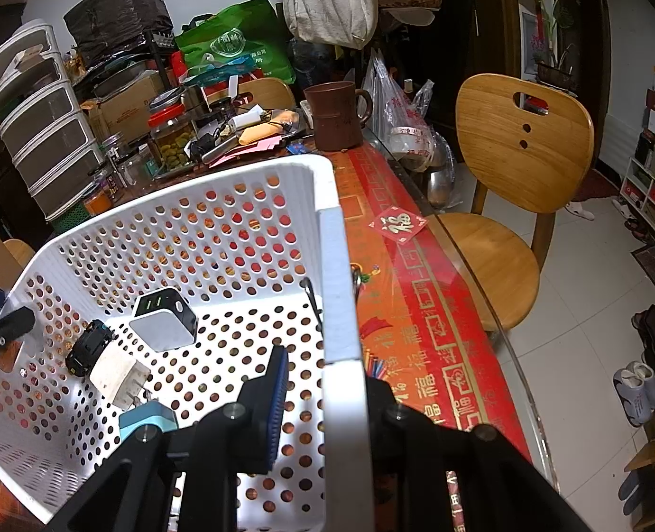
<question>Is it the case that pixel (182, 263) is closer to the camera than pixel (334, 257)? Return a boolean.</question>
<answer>false</answer>
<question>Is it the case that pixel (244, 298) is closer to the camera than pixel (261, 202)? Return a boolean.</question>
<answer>false</answer>
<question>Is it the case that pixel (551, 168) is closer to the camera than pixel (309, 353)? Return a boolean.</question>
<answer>false</answer>
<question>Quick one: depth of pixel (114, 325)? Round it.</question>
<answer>The distance from the camera to pixel (114, 325) is 25 cm.</answer>
